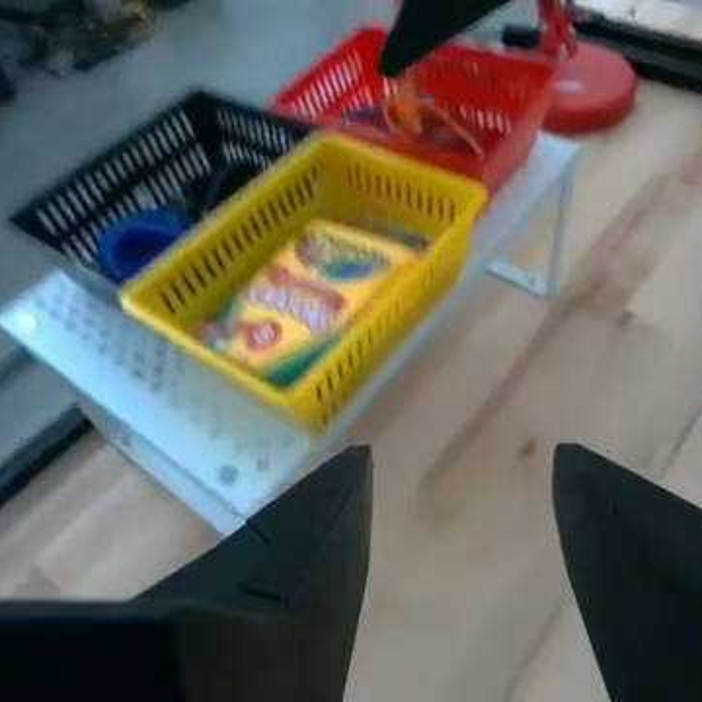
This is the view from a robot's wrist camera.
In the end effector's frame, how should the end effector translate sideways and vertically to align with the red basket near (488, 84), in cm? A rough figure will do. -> 4 cm to the right / 8 cm up
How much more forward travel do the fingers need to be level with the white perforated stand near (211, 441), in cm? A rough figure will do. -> 18 cm
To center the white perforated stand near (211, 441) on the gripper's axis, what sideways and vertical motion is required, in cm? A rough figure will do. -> 11 cm to the left / 9 cm down
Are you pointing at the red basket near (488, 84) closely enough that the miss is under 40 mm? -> Nope
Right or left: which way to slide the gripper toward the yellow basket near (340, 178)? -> Left
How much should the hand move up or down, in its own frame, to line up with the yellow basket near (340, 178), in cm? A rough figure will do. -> 3 cm up
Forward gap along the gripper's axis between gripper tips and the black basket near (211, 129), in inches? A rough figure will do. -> 14 in
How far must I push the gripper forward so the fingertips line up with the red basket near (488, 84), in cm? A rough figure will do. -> 35 cm
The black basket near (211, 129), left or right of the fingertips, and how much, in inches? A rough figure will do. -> 6 in to the left
